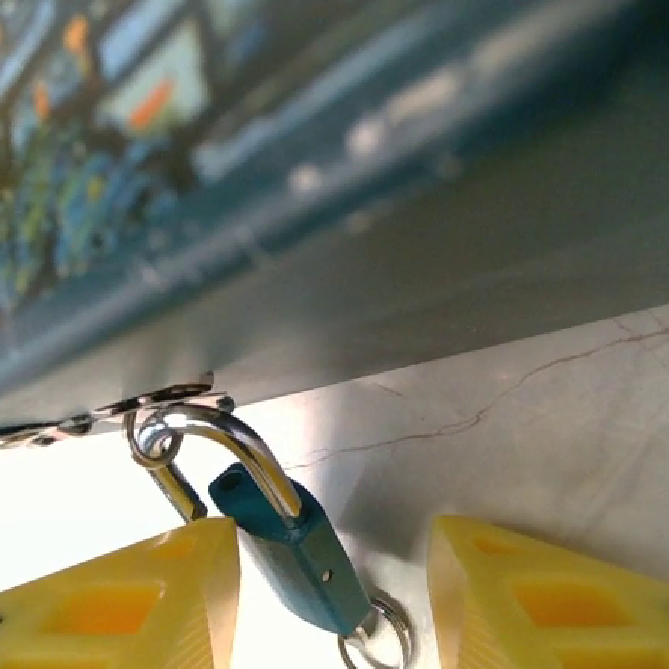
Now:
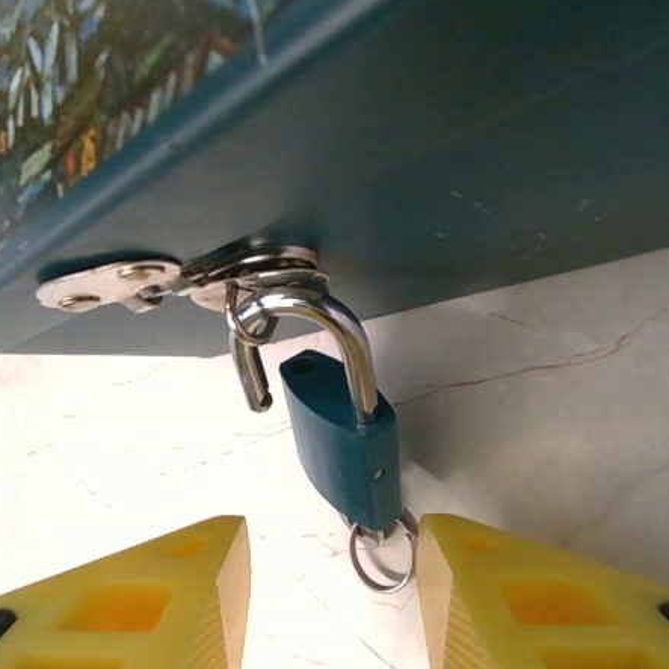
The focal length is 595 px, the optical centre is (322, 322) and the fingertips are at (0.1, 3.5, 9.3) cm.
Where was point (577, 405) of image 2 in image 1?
[449, 474]
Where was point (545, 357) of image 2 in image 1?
[420, 427]
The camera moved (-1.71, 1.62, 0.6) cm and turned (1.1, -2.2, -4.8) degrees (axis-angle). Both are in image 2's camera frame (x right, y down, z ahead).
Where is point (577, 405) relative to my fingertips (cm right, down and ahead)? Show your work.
In image 1: (449, 474)
Lens distortion: small
Corrected for the turn = (449, 474) rotated by (-1.1, 2.2, 4.8) degrees = (460, 499)
Parallax in x = 460 − 577 = -117 px
Pixels from centre = 460 − 322 = 138 px
Depth = (focal length × move right − pixels from centre × move ahead) / parallax = (595 × (-1.71) − 138 × 0.6) / (-117) = (-1017.45 − 82.8) / (-117) = -1100.25 / (-117) = 9.4 cm
Right of the camera = (x − centre x) × depth / focal length = (577 − 322) × 9.4 / 595 = 4.0 cm
Down from the camera = (y − centre y) × depth / focal length = (405 − 322) × 9.4 / 595 = 1.3 cm
From the fingertips = (right, down, depth) − fingertips = (4.0, 1.3, 9.4) − (0.1, 3.5, 9.3) = (3.9, -2.2, 0.1) cm
Is that point where the fingertips would close? no
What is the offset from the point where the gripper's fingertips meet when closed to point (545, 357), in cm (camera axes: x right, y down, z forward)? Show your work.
In image 1: (420, 427)
Lens distortion: small
Corrected for the turn = (420, 427) rotated by (-1.1, 2.2, 4.8) degrees = (434, 448)
Parallax in x = 434 − 545 = -111 px
Pixels from centre = 434 − 322 = 112 px
Depth = (focal length × move right − pixels from centre × move ahead) / parallax = (595 × (-1.71) − 112 × 0.6) / (-111) = (-1017.45 − 67.2) / (-111) = -1084.65 / (-111) = 9.8 cm
Right of the camera = (x − centre x) × depth / focal length = (545 − 322) × 9.8 / 595 = 3.7 cm
Down from the camera = (y − centre y) × depth / focal length = (357 − 322) × 9.8 / 595 = 0.6 cm
From the fingertips = (right, down, depth) − fingertips = (3.7, 0.6, 9.8) − (0.1, 3.5, 9.3) = (3.6, -2.9, 0.5) cm
Is that point where the fingertips would close? no
